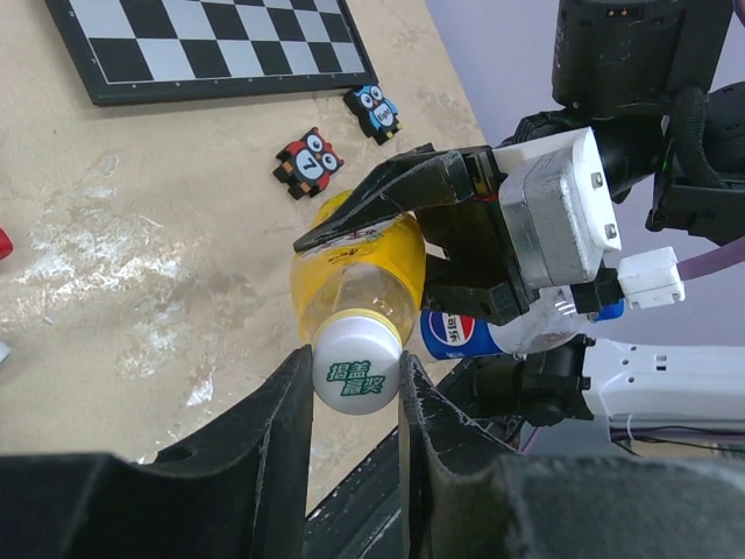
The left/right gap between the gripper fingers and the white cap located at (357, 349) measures 0.1 cm to the right.
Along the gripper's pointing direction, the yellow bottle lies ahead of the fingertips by 3.9 cm.
